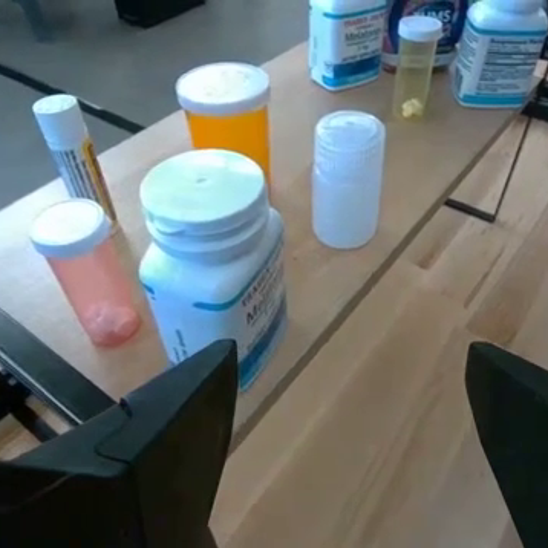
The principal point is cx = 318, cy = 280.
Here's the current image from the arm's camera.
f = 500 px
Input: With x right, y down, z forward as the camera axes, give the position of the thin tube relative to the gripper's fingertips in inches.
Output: [-4.7, -3.2, 4.3]
